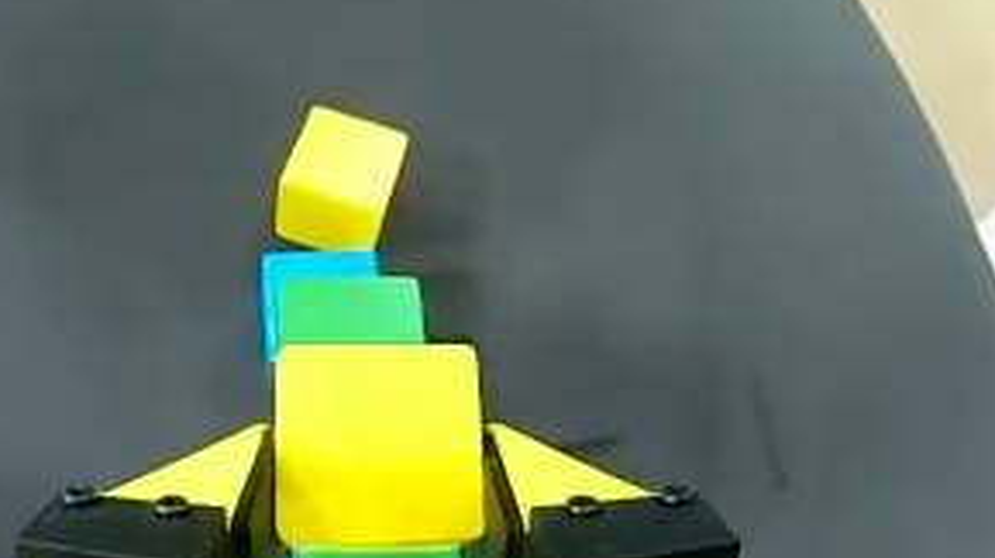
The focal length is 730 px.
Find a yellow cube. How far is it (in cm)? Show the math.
Pixel: (376, 421)
Opposite edges: (273, 447), (480, 447)
Apparent size = 480 − 273 = 207 px
Actual size ≈ 2.9 cm
Distance = focal length × actual size ÷ apparent size = 730 × 2.9 ÷ 207 = 10.2 cm
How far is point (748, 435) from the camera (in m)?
0.209
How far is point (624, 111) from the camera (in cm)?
28.0
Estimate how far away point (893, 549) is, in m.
0.189
